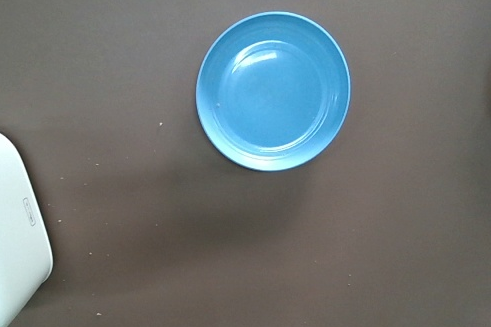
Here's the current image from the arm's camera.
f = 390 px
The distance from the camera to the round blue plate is 51cm.
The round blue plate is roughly 20cm across.
